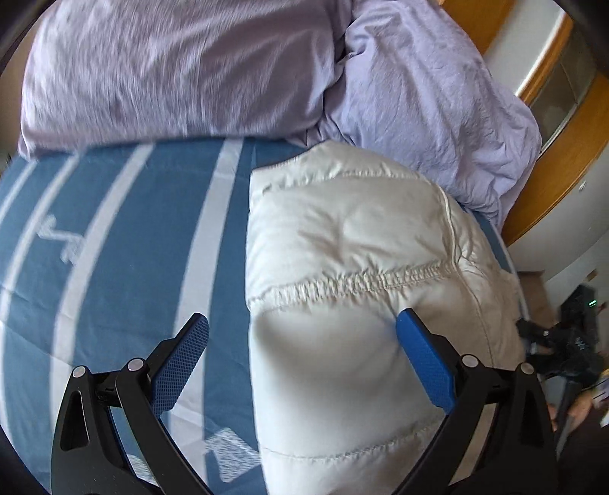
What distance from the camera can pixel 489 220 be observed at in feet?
1.603

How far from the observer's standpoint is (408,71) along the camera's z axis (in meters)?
0.253

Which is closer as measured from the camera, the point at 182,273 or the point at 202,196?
the point at 182,273

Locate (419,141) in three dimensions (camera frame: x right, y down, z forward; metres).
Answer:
(0.182, -0.168, 0.311)

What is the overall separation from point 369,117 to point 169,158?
0.956 ft

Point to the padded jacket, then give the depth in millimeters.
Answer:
[362,267], 115 millimeters

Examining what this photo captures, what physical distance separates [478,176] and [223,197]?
1.644ft

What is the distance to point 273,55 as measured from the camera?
0.228m

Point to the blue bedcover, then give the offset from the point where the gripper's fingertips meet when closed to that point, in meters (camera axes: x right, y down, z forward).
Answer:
(126, 248), offset (-0.177, -0.034, 0.054)

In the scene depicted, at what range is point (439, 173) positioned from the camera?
1.182 ft

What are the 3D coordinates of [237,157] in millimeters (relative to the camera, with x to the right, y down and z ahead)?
(-91, -124, 296)

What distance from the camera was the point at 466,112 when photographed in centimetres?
26.8

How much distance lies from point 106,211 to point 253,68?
0.820 ft

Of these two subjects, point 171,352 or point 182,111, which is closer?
point 171,352

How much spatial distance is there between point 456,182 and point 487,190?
0.457ft

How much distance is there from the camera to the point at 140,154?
0.822 feet

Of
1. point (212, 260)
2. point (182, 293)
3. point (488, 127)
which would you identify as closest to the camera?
point (182, 293)

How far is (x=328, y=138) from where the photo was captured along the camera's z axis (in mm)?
353

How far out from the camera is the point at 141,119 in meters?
0.230
